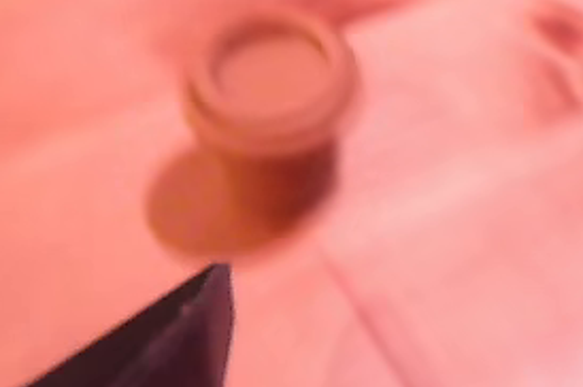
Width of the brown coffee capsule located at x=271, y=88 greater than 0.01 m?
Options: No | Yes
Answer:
Yes
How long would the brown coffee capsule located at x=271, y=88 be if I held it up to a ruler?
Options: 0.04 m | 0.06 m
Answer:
0.04 m
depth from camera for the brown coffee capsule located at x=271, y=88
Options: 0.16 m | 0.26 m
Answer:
0.16 m
